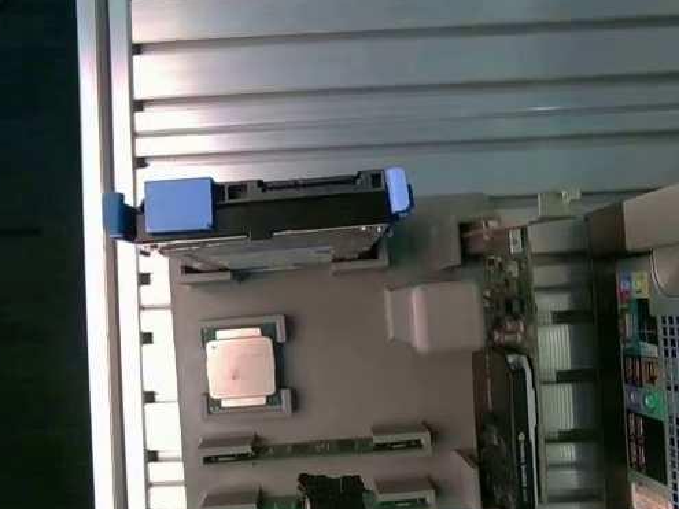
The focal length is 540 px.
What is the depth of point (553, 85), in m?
0.367
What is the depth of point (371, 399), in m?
0.352
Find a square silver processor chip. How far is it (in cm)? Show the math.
Location: (242, 371)
Opposite edges: (207, 374), (275, 368)
Apparent span = sqrt((275 - 207)^2 + (374 - 368)^2) = 68 px
Physical span ≈ 4.3 cm
Distance = focal length * physical span / apparent span = 540 * 4.3 / 68 = 34.1 cm
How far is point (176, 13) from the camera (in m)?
0.373
